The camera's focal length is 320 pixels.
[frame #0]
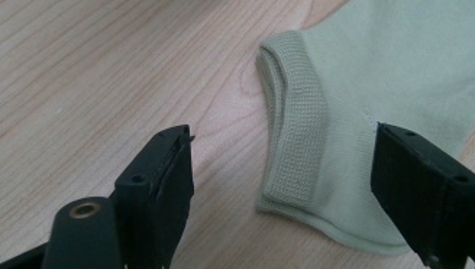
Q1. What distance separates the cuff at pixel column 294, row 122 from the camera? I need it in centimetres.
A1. 12.2cm

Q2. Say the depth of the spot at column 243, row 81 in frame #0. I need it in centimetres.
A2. 13.9cm

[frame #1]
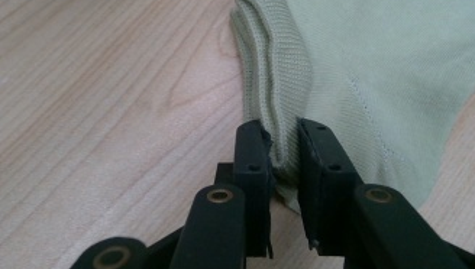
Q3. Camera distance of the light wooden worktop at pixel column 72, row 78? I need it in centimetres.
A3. 11.6cm

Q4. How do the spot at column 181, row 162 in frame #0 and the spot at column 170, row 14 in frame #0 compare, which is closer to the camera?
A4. the spot at column 181, row 162 in frame #0

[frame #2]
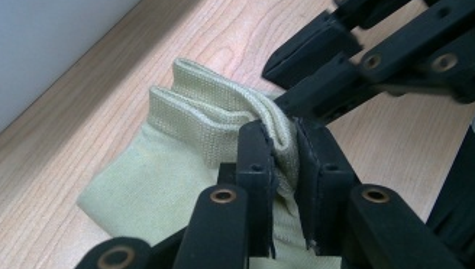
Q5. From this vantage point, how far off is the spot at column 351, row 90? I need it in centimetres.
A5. 11.4cm

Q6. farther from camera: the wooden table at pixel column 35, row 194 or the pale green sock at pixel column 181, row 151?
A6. the wooden table

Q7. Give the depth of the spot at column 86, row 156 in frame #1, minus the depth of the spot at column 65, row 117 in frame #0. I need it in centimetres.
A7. -2.3cm

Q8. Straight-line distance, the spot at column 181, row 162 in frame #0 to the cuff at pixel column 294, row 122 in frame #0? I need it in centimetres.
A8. 5.2cm

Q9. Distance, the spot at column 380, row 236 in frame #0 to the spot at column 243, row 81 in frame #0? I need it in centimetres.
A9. 8.4cm

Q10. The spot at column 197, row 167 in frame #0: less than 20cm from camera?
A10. yes

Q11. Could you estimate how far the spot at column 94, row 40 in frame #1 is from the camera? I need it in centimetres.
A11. 11.9cm

